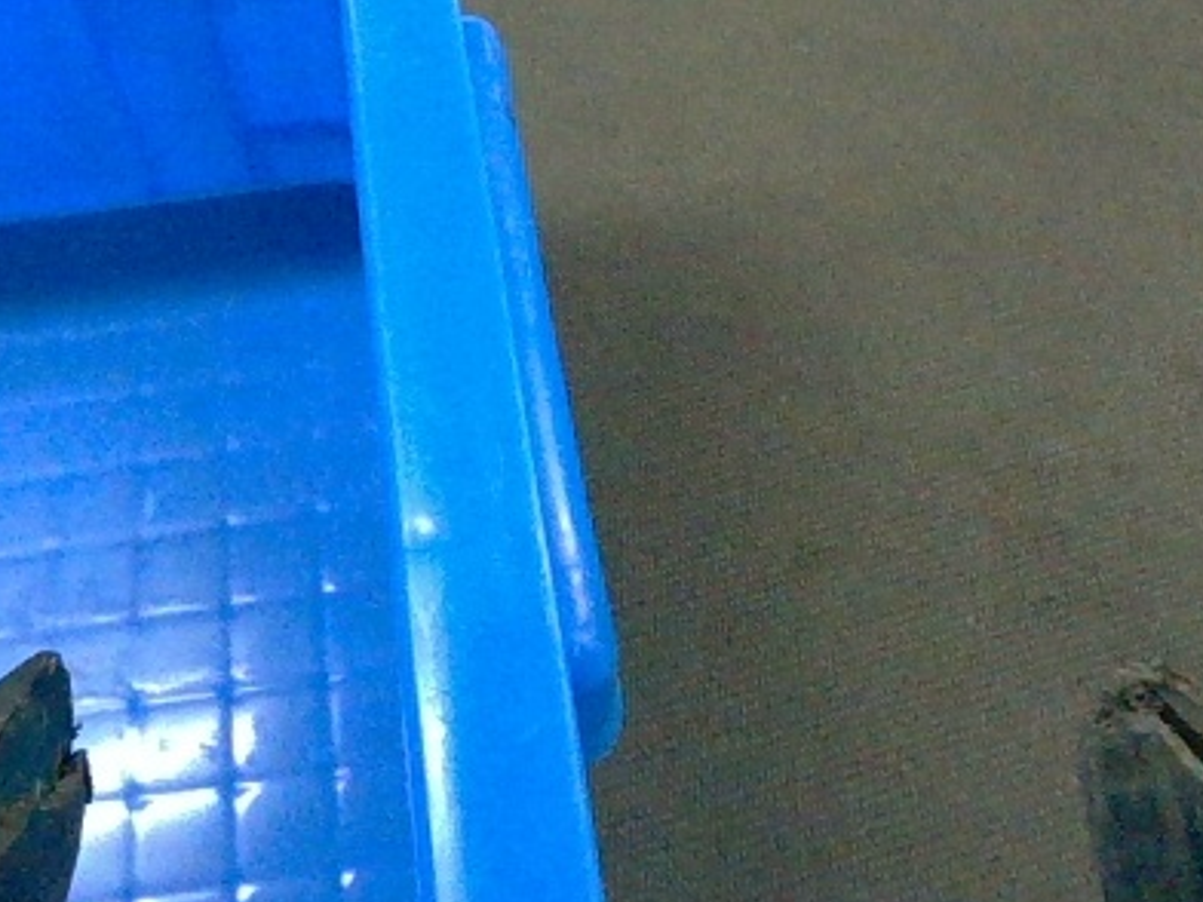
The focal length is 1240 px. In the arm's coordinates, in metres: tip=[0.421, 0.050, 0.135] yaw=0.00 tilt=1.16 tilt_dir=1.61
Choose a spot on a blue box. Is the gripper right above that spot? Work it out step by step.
Blue box: at (4, 250)
Going straight down, the gripper lands at: (588, 749)
Offset right in the image ≈ -0.159 m
Offset up in the image ≈ 0.203 m
Image right, in the arm's axes = (cos(yaw), sin(yaw)) = (cos(0.00), sin(0.00)) = (1.000, 0.000)
Image up, in the arm's axes = (-sin(yaw), cos(yaw)) = (0.000, 1.000)
Move = offset right × image right + offset up × image up = -0.159 × (1.000, 0.000) + 0.203 × (0.000, 1.000) = (-0.159, 0.203) m
Target = tip + move = (0.421, 0.050) + (-0.159, 0.203) = (0.262, 0.253) m
Distance to move = √((-0.159)² + 0.203²) = 0.258 m
Lined up (within 0.02 m)? 0.258 ≥ 0.02, so no
